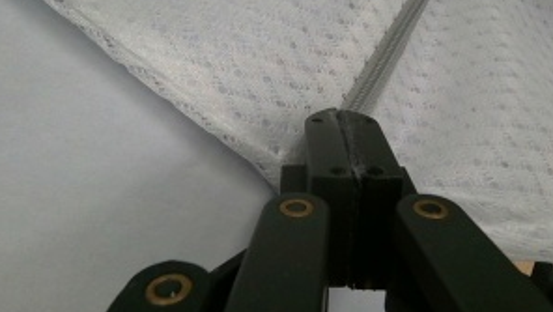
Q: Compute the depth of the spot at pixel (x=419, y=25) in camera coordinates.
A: 0.140 meters
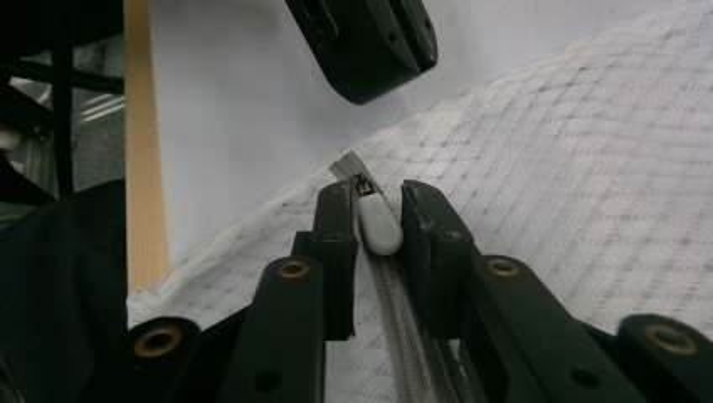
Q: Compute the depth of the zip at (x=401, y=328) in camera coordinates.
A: 0.087 meters
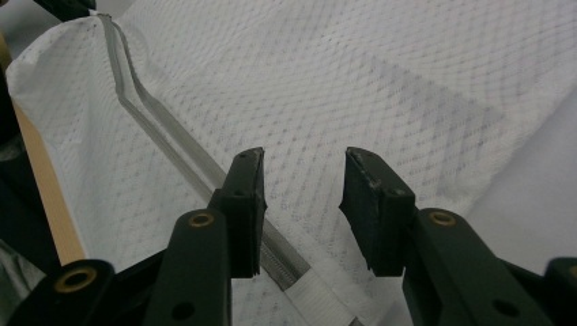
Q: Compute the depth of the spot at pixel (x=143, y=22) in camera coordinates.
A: 0.255 meters
